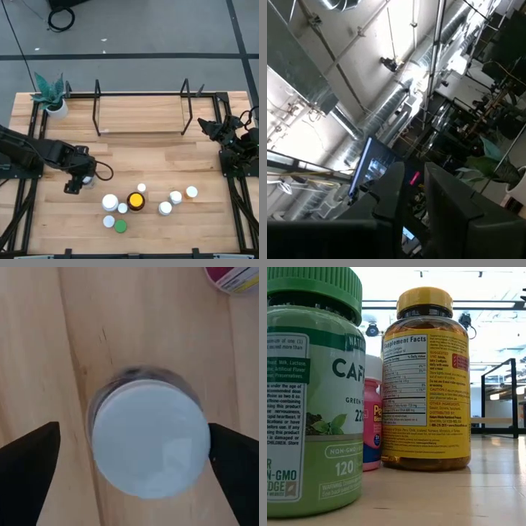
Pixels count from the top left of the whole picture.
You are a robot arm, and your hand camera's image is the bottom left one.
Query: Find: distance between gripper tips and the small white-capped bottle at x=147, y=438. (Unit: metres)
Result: 0.012 m from the fingertips.
